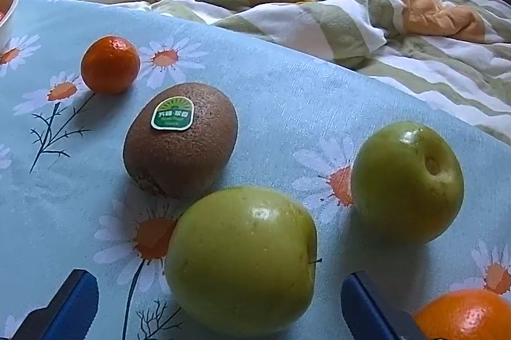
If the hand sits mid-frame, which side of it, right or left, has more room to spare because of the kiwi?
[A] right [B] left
A

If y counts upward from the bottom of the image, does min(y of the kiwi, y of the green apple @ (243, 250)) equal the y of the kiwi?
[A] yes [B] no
B

